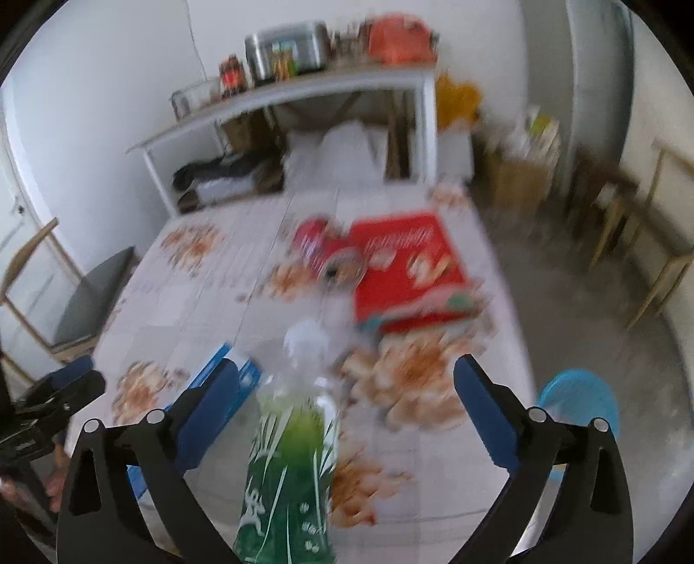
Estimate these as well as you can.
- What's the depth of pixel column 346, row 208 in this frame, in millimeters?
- Approximately 460 millimeters.
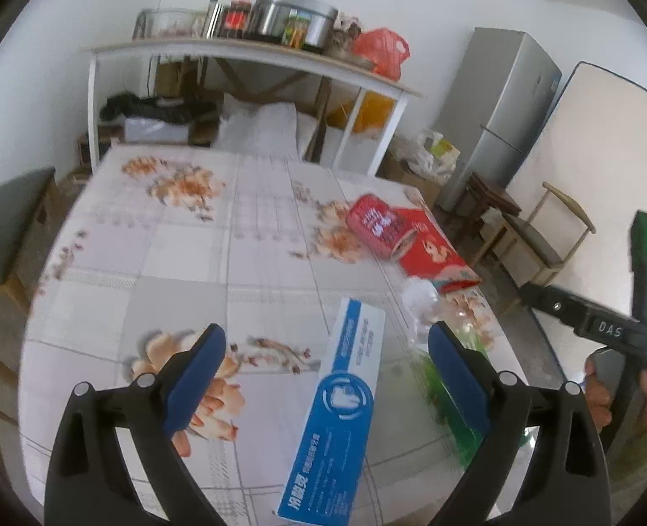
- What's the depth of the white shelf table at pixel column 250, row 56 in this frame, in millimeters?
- Approximately 546 millimeters.
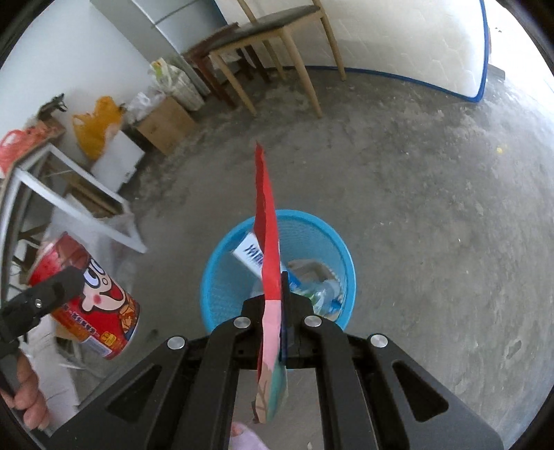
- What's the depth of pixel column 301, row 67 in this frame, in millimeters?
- Approximately 522 millimeters.
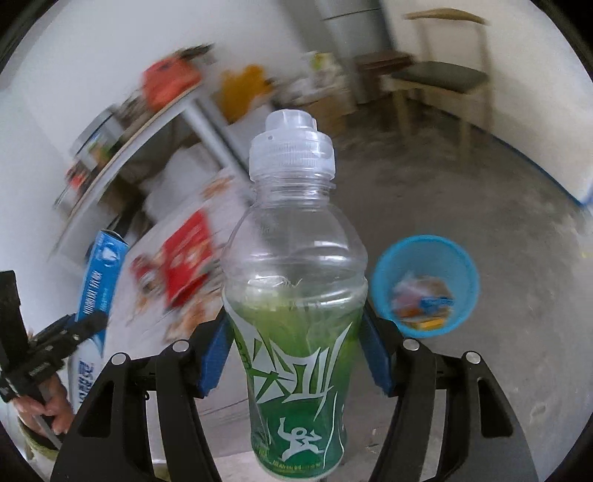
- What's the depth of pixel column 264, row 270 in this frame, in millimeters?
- Approximately 87 millimeters.
